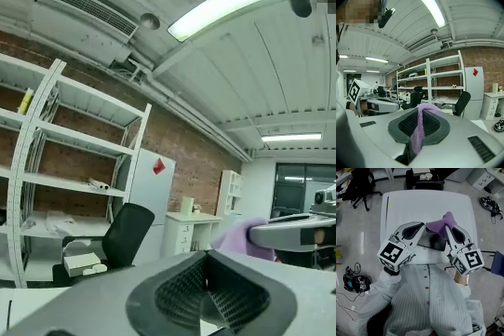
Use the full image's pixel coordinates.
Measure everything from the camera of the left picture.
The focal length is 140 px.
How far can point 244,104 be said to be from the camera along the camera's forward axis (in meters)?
2.263

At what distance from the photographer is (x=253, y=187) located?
390.0 centimetres

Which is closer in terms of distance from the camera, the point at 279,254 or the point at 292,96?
the point at 279,254

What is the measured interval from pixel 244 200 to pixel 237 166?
118.2 centimetres

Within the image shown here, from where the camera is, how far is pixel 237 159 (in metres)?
4.260

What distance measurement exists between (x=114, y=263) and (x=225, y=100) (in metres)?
2.852

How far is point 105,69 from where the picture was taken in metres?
1.744

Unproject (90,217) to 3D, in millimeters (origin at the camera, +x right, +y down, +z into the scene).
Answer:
(-995, 596, 1660)

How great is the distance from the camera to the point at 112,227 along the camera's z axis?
3.652 feet

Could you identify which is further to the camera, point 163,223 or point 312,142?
point 312,142

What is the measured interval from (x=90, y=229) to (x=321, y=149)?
517.2cm

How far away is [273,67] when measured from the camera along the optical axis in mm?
1316

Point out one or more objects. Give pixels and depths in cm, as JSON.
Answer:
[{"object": "cloth", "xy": [229, 236], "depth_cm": 14.8}]

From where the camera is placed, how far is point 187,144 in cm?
287.5

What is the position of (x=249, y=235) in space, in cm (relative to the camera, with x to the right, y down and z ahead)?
(9.9, 8.4, 14.2)

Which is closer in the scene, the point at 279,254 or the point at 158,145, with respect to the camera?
the point at 279,254

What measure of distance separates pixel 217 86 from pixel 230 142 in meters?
1.441

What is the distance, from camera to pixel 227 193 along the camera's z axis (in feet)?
11.009
